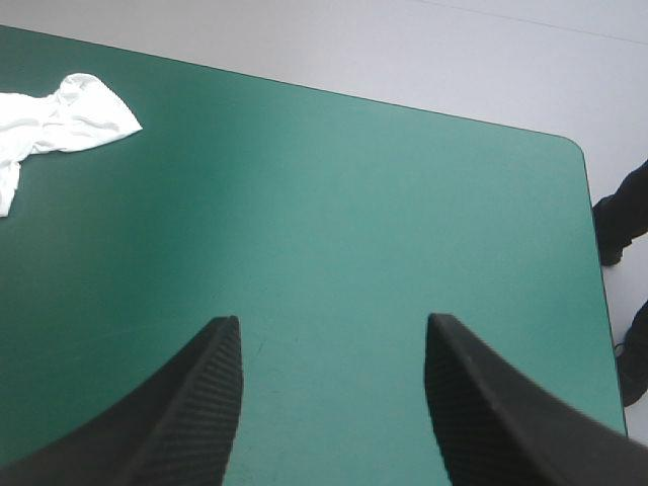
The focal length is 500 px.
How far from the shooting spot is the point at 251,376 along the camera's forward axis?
1.601 ft

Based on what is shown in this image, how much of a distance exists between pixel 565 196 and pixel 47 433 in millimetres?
641

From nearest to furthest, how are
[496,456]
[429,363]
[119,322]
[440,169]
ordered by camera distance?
[496,456]
[429,363]
[119,322]
[440,169]

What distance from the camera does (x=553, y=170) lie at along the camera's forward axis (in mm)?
690

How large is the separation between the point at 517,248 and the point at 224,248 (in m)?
0.350

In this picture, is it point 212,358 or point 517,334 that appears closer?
point 212,358

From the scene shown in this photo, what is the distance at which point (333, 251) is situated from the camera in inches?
22.75

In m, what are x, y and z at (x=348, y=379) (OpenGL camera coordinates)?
(0.025, -0.158, -0.496)

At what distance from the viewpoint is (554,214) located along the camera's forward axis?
2.115ft

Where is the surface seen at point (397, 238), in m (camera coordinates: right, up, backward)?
(0.089, -0.023, -0.598)

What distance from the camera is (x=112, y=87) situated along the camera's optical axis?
0.694 m

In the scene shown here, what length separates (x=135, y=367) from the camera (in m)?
0.482

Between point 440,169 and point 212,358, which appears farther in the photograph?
point 440,169

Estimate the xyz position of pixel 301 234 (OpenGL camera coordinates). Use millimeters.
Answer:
(-26, -18, -587)

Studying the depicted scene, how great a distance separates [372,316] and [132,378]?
0.245 meters

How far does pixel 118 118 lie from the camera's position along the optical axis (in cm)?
65.7

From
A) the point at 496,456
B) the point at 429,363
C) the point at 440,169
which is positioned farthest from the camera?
the point at 440,169

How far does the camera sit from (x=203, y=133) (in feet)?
2.177

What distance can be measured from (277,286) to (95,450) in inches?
18.87

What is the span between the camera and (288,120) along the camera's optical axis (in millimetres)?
692

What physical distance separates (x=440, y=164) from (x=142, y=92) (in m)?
0.421

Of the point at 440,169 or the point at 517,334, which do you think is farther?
the point at 440,169
